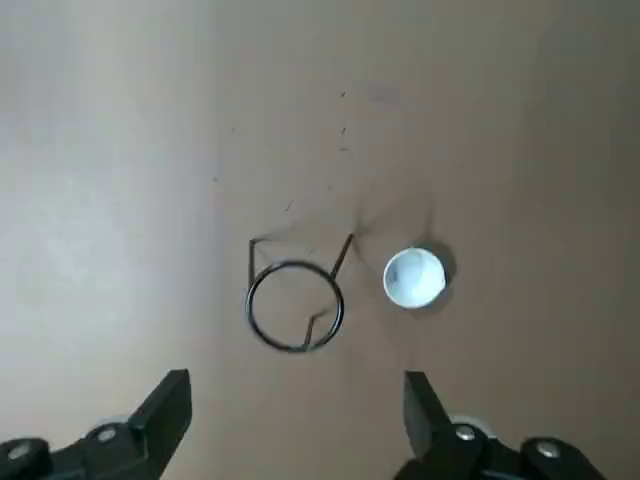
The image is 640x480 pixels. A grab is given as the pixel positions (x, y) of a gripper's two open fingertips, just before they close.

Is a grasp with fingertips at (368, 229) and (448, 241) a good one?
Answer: No

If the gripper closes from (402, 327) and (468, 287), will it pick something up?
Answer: No

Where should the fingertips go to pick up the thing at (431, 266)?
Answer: [[378, 296], [443, 252]]

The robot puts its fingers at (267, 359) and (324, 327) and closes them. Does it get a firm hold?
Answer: No

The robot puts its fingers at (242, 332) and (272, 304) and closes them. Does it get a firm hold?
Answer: Yes

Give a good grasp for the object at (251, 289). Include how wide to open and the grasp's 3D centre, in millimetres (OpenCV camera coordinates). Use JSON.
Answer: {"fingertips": [[249, 332], [270, 318]], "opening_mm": 31, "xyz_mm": [-70, 96, 447]}

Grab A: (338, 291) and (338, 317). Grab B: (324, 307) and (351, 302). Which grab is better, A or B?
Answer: B

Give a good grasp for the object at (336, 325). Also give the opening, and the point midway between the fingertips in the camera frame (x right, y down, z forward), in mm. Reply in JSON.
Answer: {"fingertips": [[320, 309], [353, 304]], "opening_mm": 37, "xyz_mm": [17, 71, 423]}

